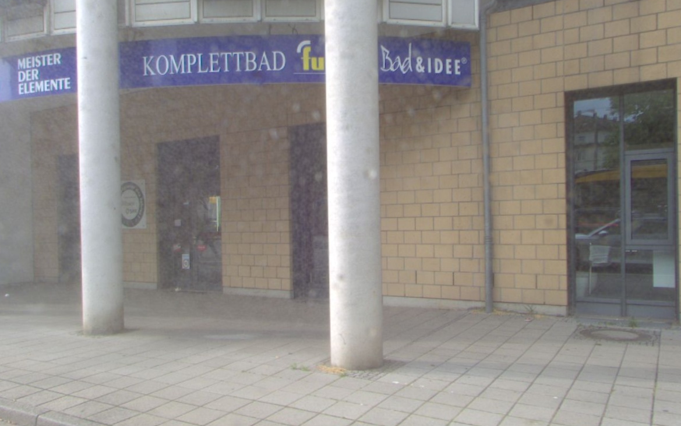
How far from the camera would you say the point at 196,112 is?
11289 millimetres

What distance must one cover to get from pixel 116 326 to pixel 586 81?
270 inches

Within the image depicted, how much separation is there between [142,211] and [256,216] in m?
3.06

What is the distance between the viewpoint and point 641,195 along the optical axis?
25.6 ft

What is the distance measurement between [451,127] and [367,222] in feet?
12.9

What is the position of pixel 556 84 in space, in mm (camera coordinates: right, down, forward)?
(2938, -1673, 7912)

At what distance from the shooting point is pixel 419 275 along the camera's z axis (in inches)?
352

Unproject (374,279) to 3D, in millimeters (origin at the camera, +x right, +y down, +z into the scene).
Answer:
(314, 592, 5283)

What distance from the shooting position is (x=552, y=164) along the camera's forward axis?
7.96 metres

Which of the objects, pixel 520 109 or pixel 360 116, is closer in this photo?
pixel 360 116

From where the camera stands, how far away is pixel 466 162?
8.55 metres

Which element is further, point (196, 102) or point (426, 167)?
point (196, 102)

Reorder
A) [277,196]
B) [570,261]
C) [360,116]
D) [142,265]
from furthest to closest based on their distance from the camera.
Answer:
[142,265] > [277,196] > [570,261] > [360,116]

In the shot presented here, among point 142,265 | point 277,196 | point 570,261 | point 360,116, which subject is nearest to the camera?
point 360,116

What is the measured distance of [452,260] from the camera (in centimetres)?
867

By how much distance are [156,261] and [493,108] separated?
7414 millimetres

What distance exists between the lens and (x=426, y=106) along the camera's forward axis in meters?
8.87

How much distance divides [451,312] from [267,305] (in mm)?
2981

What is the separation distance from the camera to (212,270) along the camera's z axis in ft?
49.6

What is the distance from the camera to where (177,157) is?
46.2 feet

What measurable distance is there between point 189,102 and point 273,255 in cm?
355

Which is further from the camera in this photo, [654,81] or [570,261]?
[570,261]

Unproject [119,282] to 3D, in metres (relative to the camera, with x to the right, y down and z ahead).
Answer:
(-2.84, 0.86, 7.26)
